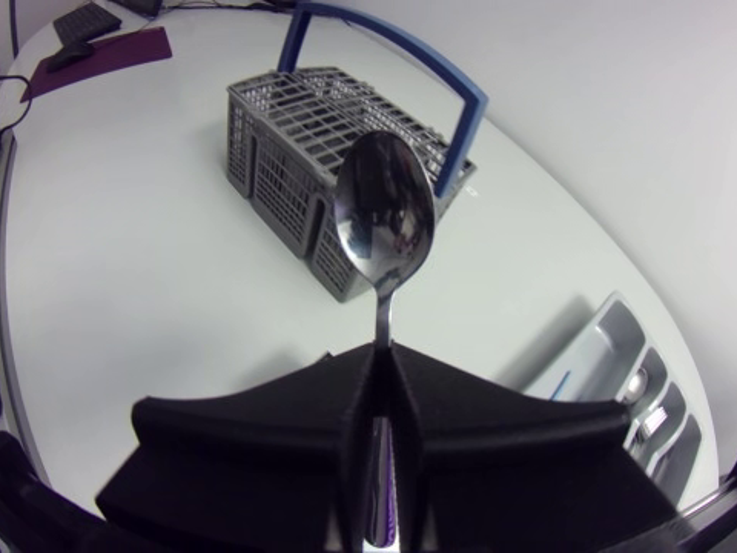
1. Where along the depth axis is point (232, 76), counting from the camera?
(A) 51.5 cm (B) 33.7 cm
(A) 51.5 cm
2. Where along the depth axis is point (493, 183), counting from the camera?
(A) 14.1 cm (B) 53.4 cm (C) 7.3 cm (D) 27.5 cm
(B) 53.4 cm
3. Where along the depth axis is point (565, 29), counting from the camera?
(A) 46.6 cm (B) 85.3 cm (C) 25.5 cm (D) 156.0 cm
(A) 46.6 cm
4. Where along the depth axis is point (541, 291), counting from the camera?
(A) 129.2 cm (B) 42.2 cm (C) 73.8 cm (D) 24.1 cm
(B) 42.2 cm
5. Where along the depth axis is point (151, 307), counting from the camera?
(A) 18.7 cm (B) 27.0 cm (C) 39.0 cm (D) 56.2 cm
(B) 27.0 cm
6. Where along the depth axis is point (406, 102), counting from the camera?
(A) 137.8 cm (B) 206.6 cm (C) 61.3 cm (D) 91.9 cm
(C) 61.3 cm
